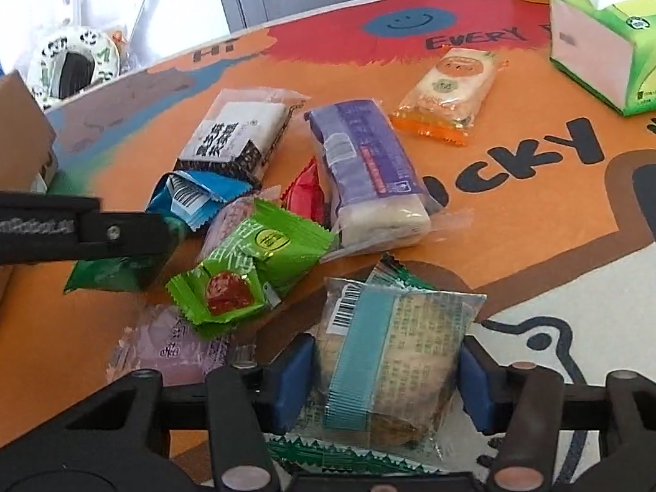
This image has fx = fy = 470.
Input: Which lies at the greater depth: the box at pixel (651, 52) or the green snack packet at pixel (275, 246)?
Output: The box.
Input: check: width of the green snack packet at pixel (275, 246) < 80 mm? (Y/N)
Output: Y.
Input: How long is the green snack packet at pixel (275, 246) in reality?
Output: Approx. 59 mm.
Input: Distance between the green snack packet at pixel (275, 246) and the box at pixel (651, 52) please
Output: Approx. 244 mm.
